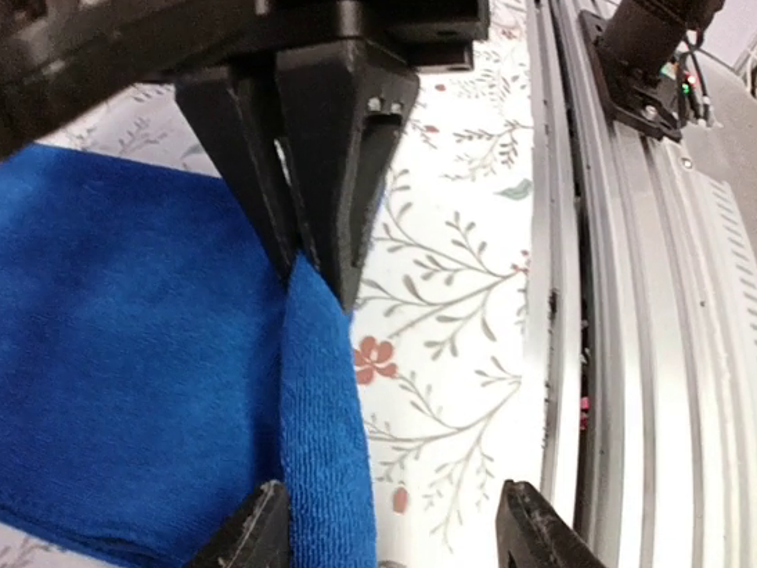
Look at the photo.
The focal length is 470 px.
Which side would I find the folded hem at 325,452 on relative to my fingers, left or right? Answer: left
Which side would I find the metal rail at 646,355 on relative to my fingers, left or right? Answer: right
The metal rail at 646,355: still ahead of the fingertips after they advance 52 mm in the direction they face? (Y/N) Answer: Y
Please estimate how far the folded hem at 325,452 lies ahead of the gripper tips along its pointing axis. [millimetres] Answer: 12
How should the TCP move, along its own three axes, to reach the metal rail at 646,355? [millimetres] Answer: right by 114 / down by 32 / forward by 92
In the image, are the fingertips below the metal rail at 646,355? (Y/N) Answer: Y
